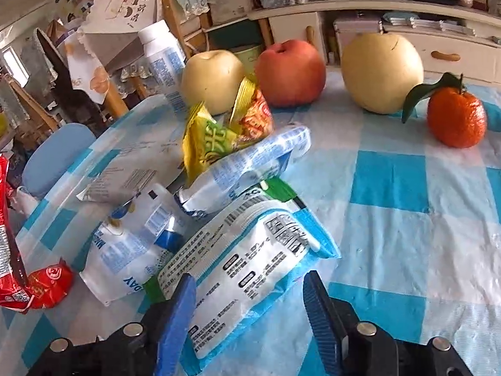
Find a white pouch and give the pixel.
132,240

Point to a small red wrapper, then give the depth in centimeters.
49,281, 17.5 centimeters

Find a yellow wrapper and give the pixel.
210,137

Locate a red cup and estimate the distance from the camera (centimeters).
I don't see the red cup anywhere in the frame.

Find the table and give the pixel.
447,253

